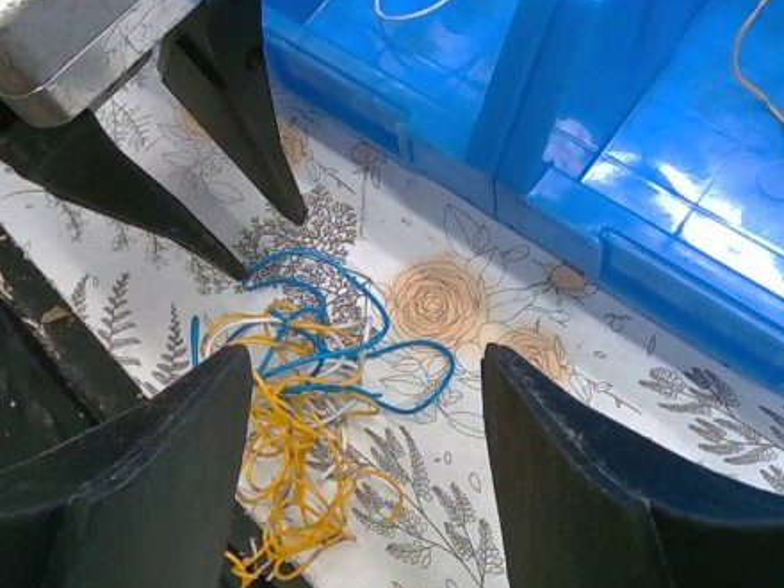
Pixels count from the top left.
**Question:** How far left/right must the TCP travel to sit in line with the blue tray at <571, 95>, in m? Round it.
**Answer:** 0.06 meters to the right or so.

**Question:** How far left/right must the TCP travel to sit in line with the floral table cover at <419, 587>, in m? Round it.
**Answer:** 0.02 meters to the right or so.

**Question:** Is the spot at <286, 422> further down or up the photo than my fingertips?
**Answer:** In the photo, the spot at <286, 422> appears further down.

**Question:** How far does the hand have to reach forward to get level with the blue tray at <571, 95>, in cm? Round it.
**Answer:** 9 centimeters along the approach axis.

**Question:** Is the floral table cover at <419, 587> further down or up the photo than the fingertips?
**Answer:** The floral table cover at <419, 587> is further down in the photo.

